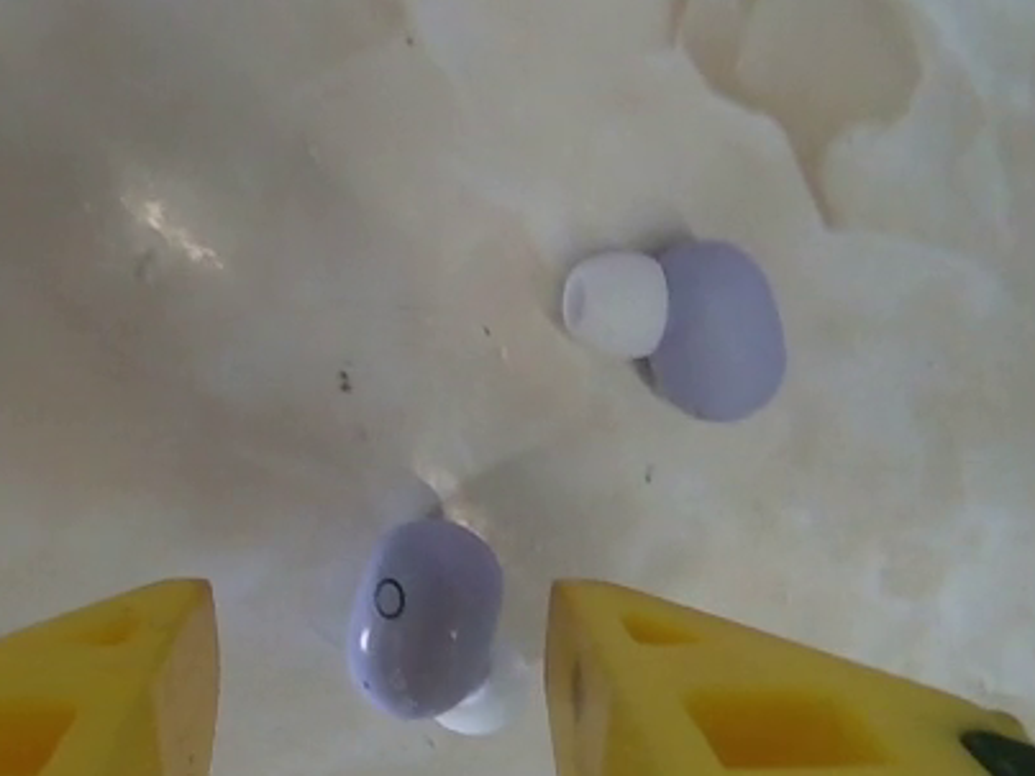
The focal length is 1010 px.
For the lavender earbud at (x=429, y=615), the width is sixteen millimetres.
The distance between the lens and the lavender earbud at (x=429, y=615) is one hundred eight millimetres.
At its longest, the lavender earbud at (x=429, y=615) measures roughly twenty-two millimetres.
